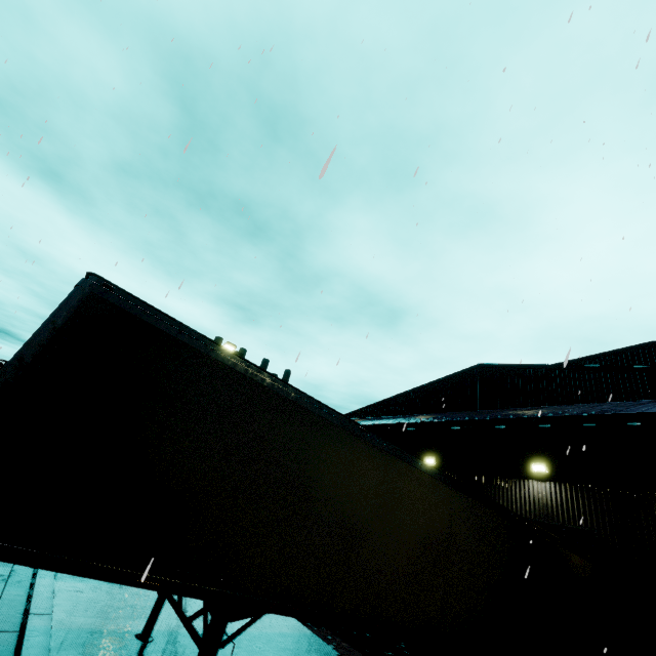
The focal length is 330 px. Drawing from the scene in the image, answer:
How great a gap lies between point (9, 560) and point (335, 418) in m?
4.12

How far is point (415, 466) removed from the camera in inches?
261

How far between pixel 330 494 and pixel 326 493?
0.08m

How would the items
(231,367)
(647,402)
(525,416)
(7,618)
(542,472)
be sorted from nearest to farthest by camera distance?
(231,367)
(7,618)
(525,416)
(647,402)
(542,472)

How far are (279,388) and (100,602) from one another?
219 inches

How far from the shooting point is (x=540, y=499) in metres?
12.3

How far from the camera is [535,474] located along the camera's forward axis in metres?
12.8

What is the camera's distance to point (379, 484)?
5.96 m

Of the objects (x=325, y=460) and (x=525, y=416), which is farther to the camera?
(x=525, y=416)

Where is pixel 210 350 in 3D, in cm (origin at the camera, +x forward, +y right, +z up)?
(469, -168, -31)

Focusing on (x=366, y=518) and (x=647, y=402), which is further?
(x=647, y=402)

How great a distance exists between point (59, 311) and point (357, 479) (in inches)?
195

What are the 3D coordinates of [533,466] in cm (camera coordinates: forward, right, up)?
(1279, 801, -542)

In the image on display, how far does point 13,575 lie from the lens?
22.5 ft

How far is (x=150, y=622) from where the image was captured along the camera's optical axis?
17.6 feet

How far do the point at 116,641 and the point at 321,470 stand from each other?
4042mm

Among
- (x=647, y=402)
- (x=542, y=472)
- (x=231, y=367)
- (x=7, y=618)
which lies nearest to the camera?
(x=231, y=367)

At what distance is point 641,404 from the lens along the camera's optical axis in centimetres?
915

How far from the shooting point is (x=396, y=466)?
20.7 feet

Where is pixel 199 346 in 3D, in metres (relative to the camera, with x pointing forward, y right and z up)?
(4.60, -1.80, -0.27)

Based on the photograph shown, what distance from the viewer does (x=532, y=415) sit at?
879 cm

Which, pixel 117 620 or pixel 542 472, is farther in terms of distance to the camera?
pixel 542 472

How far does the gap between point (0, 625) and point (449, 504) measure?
26.0 ft
